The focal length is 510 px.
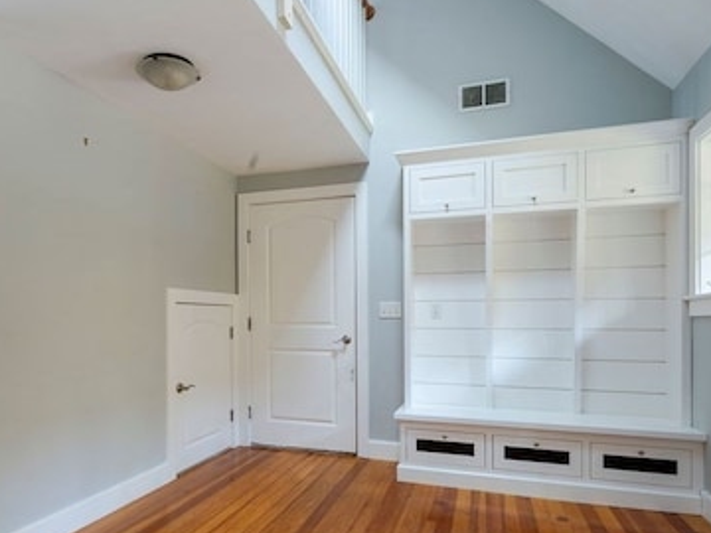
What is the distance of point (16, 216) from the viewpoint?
6.68 ft

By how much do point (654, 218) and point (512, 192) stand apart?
0.87m

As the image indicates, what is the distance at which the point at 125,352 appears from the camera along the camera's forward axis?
264 centimetres

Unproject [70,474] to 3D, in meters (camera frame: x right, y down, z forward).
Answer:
(-1.36, 0.99, 2.18)

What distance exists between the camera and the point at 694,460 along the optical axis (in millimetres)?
2841

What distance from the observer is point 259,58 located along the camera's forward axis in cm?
232

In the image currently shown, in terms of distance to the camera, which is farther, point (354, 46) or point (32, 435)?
point (354, 46)

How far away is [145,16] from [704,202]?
2948 mm

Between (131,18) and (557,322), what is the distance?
2.97 m

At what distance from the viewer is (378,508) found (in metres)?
2.69

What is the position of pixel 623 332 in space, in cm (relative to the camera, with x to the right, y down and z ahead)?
(162, 43, 338)

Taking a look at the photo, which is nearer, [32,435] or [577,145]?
[32,435]

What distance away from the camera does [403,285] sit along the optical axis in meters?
3.64

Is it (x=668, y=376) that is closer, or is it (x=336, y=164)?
(x=668, y=376)

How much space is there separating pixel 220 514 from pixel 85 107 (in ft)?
7.14

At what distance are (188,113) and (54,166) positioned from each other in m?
0.85

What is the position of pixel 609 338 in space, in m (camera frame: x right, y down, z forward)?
(1.55, 0.47, 3.39)

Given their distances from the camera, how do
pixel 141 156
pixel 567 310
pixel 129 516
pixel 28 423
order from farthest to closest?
pixel 567 310 → pixel 141 156 → pixel 129 516 → pixel 28 423

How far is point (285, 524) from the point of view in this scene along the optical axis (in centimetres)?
241

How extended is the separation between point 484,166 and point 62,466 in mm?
2941

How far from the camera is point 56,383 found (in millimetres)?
2152

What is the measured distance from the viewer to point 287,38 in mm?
2263

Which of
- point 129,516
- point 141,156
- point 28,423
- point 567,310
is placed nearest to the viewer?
point 28,423
